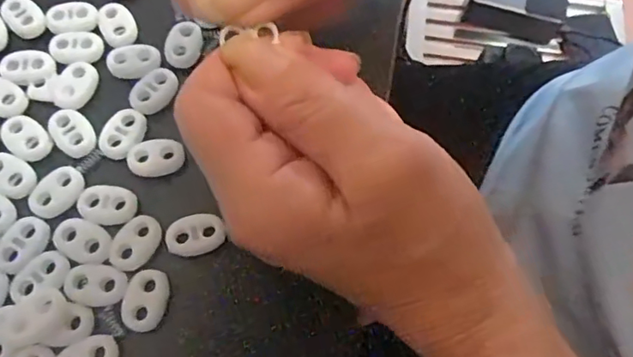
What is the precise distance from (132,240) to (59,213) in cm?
3.3

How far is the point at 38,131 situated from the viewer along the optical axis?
0.744ft

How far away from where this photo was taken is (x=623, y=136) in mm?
249

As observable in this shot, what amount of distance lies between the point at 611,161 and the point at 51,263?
241 millimetres

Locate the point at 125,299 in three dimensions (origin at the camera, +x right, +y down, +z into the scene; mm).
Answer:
(-70, 44, 202)

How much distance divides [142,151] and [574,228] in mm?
204

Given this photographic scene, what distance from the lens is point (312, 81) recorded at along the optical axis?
157 millimetres

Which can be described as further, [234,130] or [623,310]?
[623,310]

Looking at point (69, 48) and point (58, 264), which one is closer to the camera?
point (58, 264)

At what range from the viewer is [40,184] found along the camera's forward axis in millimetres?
217

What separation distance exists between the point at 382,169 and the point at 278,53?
0.048 meters

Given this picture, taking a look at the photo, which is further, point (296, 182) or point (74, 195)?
point (74, 195)

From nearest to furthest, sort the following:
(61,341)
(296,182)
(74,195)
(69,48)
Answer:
(296,182) < (61,341) < (74,195) < (69,48)

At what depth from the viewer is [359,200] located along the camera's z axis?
0.146 meters

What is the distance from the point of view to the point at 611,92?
29.3 cm

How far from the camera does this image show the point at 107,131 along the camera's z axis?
226mm

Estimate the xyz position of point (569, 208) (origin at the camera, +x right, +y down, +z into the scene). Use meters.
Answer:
(0.126, 0.015, 0.274)

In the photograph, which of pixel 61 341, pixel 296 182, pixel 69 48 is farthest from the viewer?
pixel 69 48

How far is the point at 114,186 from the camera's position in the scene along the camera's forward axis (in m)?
0.219

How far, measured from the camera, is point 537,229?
285 mm

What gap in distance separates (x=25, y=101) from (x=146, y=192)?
67 mm

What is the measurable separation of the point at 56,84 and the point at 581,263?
249mm

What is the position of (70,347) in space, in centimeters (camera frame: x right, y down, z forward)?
(-8.8, 6.0, 19.5)
